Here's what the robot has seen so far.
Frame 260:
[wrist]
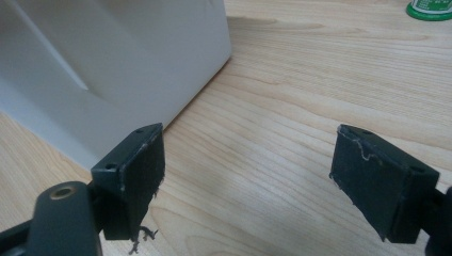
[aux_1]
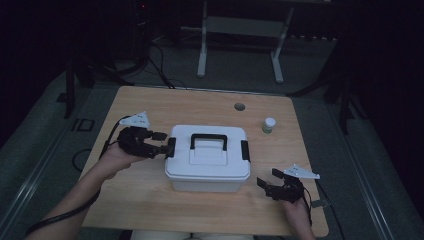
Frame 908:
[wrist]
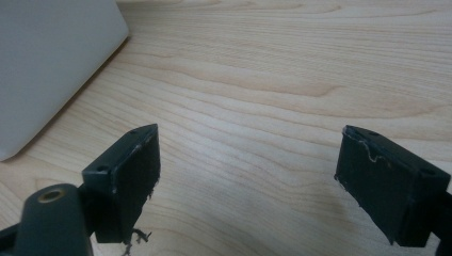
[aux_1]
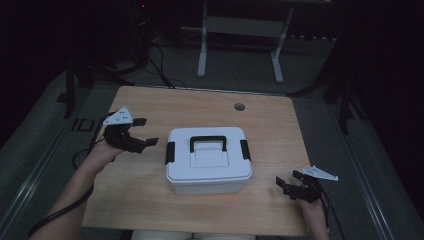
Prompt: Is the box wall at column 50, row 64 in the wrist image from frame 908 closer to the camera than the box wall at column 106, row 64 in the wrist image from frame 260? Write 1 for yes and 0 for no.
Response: 0

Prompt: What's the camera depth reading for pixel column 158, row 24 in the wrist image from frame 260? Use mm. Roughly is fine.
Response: 137 millimetres

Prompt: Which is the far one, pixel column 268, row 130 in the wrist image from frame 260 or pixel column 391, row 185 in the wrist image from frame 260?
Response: Pixel column 268, row 130 in the wrist image from frame 260

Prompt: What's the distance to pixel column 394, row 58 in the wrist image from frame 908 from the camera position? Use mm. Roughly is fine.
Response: 152 millimetres

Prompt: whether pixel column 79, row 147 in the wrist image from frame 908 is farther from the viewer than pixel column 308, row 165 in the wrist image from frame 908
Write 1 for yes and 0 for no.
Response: 1

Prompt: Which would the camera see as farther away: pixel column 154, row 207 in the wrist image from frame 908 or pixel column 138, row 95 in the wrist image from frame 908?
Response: Pixel column 138, row 95 in the wrist image from frame 908

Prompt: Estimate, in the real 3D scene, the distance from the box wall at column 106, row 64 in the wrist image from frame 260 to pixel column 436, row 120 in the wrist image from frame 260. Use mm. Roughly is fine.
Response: 192 millimetres

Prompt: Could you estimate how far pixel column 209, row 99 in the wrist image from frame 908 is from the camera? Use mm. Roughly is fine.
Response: 159 millimetres

